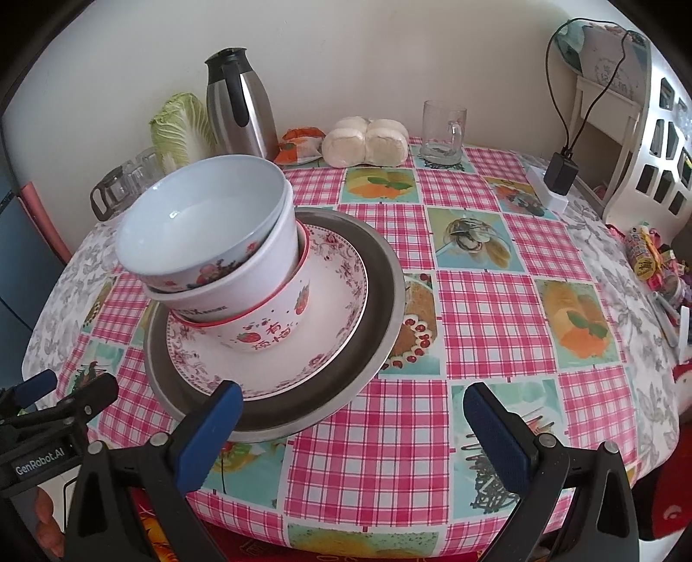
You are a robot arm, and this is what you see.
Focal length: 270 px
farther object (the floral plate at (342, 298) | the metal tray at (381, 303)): The floral plate.
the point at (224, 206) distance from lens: 16.2 cm.
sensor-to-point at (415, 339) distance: 23.6 cm.
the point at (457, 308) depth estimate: 25.2 cm.
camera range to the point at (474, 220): 32.8 cm.
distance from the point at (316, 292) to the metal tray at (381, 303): 7.3 cm.
